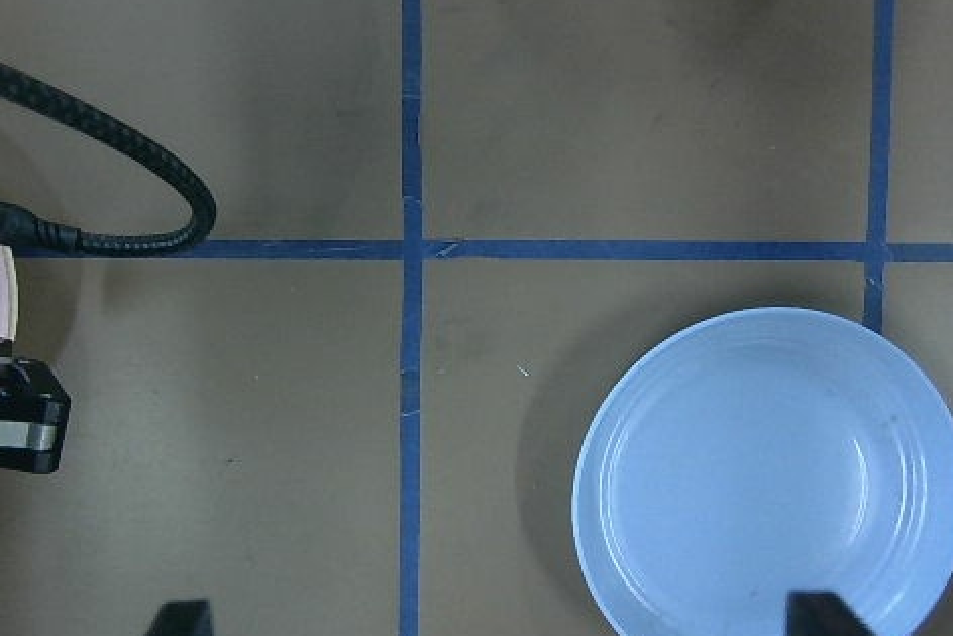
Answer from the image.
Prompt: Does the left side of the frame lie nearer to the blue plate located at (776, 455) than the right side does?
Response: No.

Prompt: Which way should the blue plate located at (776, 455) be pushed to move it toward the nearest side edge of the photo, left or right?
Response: Right.

